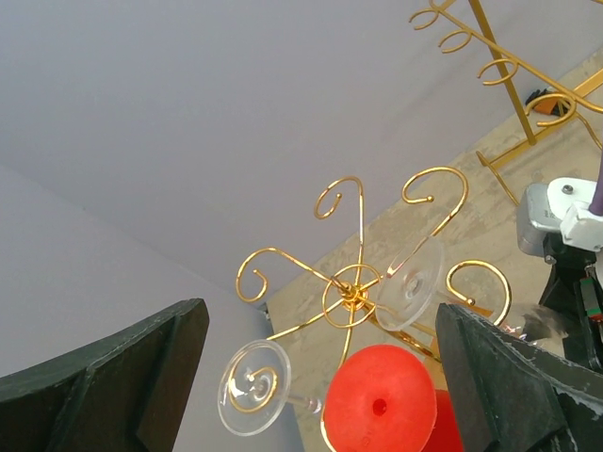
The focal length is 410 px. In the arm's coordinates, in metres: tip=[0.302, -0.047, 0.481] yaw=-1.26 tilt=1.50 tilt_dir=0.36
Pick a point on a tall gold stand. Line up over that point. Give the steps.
Tall gold stand: at (571, 98)
Spot straight below the gripper: below the picture
Gap right in the picture ≈ 0.128 m
Gap up in the picture ≈ 0.188 m
Picture right, in the arm's axes = (cos(yaw), sin(yaw)) = (cos(-1.26), sin(-1.26)) = (0.306, -0.952)
Picture up, in the arm's axes = (-sin(yaw), cos(yaw)) = (0.952, 0.306)
Move = gap right * picture right + gap up * picture up = 0.128 * (0.306, -0.952) + 0.188 * (0.952, 0.306) = (0.218, -0.064) m
New position = tip + move = (0.302, -0.047) + (0.218, -0.064) = (0.520, -0.111) m
Distance to move = sqrt(0.218^2 + (-0.064)^2) = 0.227 m
Lined up before moving (within 0.02 m)? 0.227 >= 0.02, so no
